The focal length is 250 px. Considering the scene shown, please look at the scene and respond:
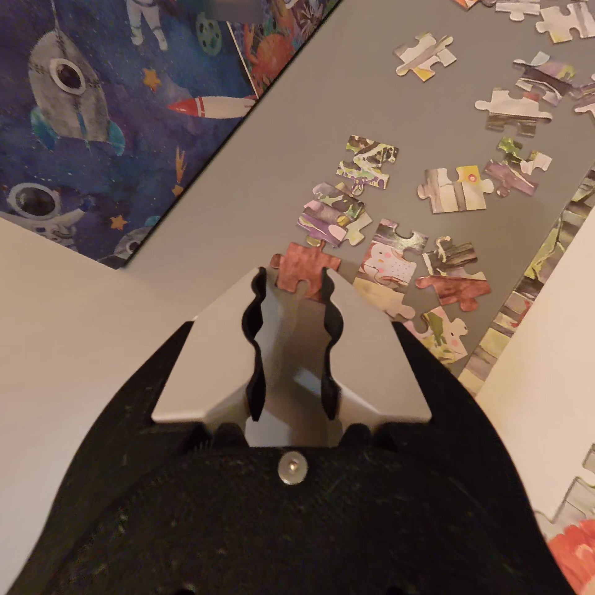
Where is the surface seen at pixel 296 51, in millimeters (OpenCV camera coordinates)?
(-1, -178, 180)

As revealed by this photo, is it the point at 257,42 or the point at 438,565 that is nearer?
the point at 438,565

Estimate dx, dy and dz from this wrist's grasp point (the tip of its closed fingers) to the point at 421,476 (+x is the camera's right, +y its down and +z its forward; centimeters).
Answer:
(2.4, 5.0, -10.4)

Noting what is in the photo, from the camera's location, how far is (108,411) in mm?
64

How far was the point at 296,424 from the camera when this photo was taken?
141 mm

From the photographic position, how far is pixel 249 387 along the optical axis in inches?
2.77

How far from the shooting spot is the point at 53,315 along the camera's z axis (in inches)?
6.07

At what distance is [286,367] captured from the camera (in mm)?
147

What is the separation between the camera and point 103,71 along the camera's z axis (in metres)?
0.110

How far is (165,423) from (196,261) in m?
0.115

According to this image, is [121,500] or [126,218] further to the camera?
[126,218]

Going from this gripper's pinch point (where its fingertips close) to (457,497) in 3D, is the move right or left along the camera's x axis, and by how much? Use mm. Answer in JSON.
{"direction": "right", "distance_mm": 30}

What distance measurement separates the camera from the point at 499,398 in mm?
140

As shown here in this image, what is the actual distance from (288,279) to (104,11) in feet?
0.458

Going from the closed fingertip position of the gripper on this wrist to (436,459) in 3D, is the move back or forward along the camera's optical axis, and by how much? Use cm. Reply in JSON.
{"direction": "back", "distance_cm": 9.7}

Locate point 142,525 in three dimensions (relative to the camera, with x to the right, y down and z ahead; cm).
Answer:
(-2.6, 3.9, 4.3)

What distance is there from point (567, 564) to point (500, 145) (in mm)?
240

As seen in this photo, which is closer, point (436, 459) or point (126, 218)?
point (436, 459)

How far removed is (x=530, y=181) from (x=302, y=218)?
150 mm

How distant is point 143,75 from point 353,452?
0.585 ft

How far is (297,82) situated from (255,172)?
0.077 metres

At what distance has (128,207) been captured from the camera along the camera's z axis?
0.469 ft

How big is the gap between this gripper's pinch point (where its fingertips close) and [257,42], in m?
0.148

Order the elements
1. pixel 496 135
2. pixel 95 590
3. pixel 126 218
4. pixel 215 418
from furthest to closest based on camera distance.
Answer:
pixel 496 135, pixel 126 218, pixel 215 418, pixel 95 590

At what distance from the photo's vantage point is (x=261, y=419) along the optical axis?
0.142m

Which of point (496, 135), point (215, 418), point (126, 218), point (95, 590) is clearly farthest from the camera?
point (496, 135)

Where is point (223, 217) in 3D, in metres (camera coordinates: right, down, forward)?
(-0.048, -0.053, 0.164)
